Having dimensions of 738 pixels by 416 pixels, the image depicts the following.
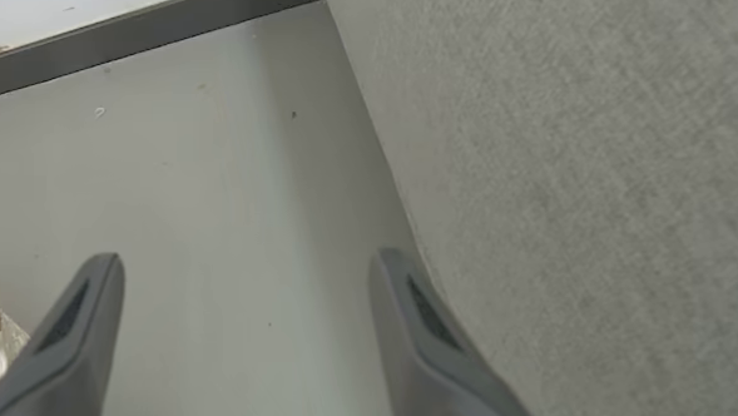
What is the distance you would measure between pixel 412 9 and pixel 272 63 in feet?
1.089

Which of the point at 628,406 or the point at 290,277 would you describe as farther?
the point at 290,277

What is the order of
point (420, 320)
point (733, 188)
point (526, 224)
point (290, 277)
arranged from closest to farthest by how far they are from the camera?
1. point (420, 320)
2. point (733, 188)
3. point (526, 224)
4. point (290, 277)

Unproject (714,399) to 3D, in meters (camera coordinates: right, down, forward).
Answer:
(0.060, 0.034, 0.124)

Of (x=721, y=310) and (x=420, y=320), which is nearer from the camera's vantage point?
(x=420, y=320)

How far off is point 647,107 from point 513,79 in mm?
41

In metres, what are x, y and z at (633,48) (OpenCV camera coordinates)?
(0.050, -0.031, 0.138)

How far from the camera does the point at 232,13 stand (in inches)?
21.29

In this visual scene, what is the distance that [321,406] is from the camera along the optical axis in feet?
1.265

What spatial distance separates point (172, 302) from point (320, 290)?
0.105m

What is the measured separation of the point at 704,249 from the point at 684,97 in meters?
0.028

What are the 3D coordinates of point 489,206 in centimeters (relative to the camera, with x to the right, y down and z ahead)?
(3.4, 0.0, 19.3)

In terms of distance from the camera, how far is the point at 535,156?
0.165 m

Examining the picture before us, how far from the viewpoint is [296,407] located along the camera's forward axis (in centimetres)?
38.4

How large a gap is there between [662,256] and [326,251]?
32.0 cm

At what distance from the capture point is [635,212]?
0.452 ft

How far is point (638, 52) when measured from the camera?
137 millimetres

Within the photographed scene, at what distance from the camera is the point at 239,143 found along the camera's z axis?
1.613 ft

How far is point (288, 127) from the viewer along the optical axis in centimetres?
49.9

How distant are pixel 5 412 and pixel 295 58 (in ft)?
1.634

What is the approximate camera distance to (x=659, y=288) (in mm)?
134

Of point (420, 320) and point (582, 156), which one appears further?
point (582, 156)

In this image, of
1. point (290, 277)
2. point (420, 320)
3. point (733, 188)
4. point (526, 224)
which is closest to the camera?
point (420, 320)
